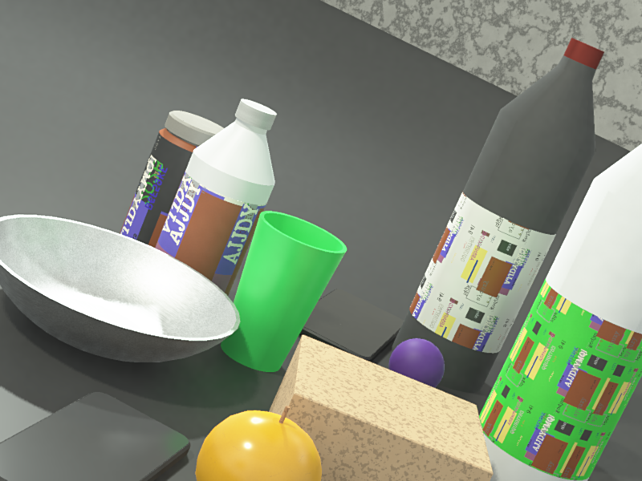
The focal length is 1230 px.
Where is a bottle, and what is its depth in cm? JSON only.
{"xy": [506, 220], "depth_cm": 102.6}
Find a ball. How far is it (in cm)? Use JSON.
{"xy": [418, 361], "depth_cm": 98.6}
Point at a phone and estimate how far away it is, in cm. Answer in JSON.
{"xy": [351, 325], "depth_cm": 109.2}
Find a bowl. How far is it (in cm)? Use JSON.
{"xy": [110, 291], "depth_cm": 92.3}
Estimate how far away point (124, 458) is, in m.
0.691
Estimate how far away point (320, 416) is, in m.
0.724
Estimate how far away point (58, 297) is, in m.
0.886
